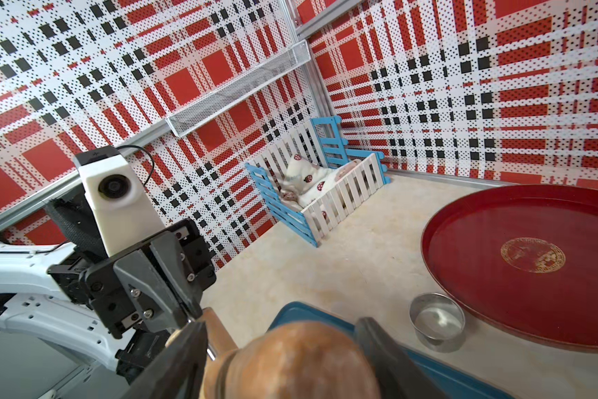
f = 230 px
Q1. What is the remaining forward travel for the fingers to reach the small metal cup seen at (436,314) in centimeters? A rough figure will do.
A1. 20 centimetres

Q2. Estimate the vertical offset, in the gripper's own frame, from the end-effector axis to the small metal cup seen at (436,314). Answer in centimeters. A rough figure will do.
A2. 23 centimetres down

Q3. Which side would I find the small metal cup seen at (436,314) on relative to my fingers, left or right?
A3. Right

